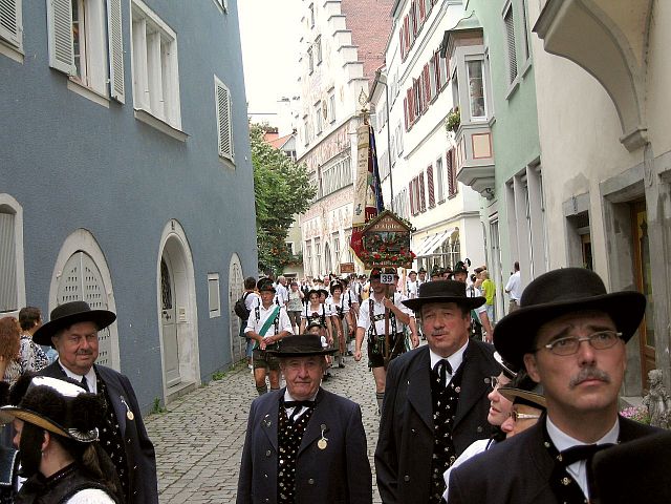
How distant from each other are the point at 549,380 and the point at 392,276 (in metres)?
8.73

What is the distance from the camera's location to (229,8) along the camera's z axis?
23125mm

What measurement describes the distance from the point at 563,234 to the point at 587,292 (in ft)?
36.3

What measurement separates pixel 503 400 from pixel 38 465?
1693mm

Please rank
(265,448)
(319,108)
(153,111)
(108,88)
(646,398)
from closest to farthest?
(265,448) < (646,398) < (108,88) < (153,111) < (319,108)

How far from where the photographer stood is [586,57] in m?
9.23

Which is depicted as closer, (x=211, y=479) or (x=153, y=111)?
(x=211, y=479)

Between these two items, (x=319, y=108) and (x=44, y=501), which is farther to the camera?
(x=319, y=108)

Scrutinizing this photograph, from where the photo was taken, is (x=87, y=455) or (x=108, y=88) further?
(x=108, y=88)

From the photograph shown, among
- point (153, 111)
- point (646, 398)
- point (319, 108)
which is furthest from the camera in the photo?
point (319, 108)

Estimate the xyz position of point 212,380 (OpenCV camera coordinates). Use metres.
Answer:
(-2.48, 2.59, 17.97)

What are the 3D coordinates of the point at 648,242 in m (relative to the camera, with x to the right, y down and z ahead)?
(3.51, -0.11, 10.01)

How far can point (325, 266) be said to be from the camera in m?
70.1

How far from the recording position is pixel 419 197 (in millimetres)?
37656

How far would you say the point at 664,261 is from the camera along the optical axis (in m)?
8.54

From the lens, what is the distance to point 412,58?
116 feet

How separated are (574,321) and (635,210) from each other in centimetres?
867

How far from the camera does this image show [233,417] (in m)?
12.8

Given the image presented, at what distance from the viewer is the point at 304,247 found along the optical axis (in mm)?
78188

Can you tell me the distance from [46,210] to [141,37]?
5.47 metres

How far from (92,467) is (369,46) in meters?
59.5

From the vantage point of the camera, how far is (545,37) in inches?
378

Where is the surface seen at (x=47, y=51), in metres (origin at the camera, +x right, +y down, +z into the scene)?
(-3.33, -2.31, 10.33)
